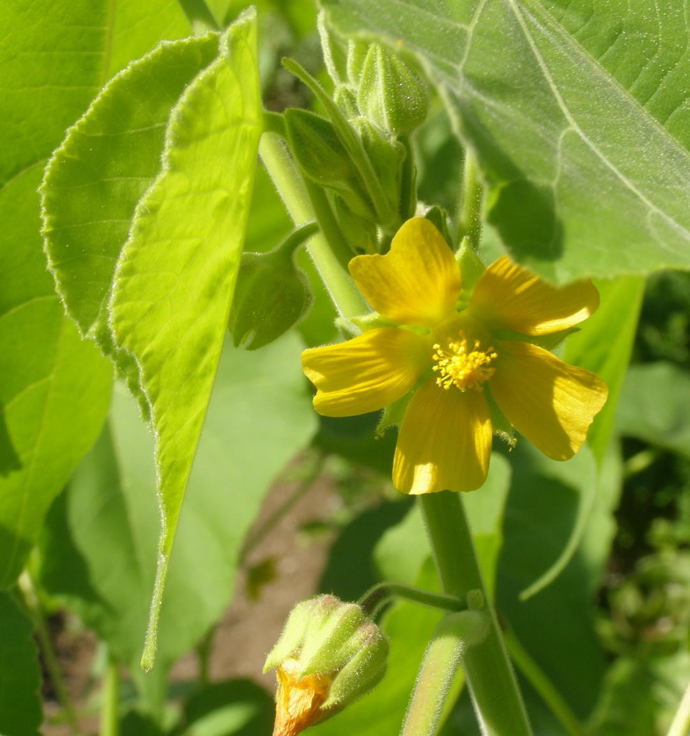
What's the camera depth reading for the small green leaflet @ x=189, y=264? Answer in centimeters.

around 8.8 centimetres

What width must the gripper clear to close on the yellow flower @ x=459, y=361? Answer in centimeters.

around 2.5 centimetres

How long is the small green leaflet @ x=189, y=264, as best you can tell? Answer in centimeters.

around 4.4 centimetres

